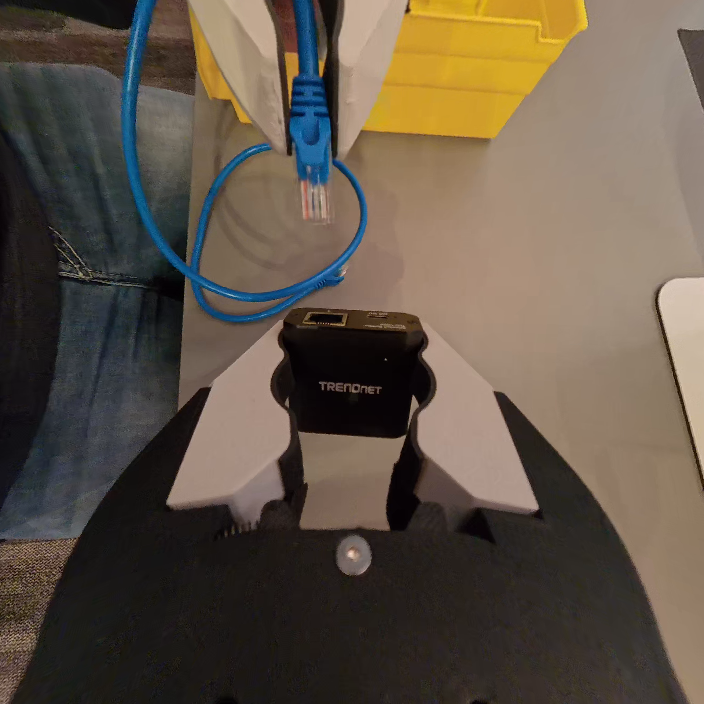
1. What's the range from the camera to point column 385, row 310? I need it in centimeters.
around 27.3 centimeters
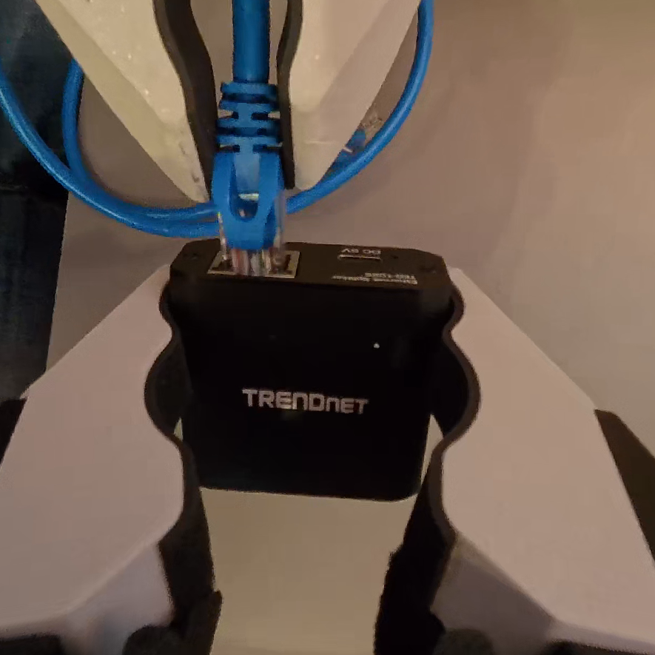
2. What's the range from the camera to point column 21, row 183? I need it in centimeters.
around 32.4 centimeters
